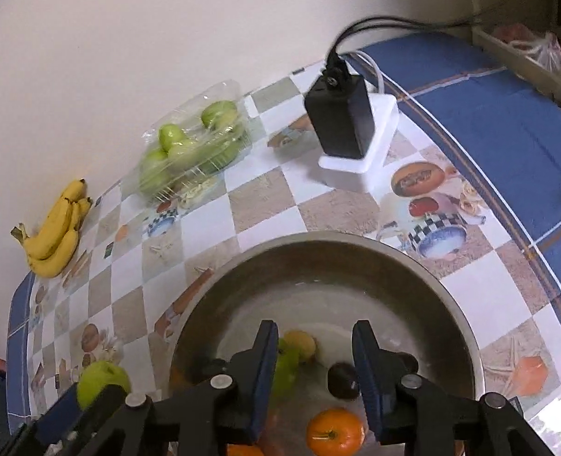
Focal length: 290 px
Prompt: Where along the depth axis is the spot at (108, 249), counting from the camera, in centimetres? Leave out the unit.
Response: 37.5

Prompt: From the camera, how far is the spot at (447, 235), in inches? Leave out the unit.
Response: 7.9

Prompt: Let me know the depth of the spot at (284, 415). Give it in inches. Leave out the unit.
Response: 7.1

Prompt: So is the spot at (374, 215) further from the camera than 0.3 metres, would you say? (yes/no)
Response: No.

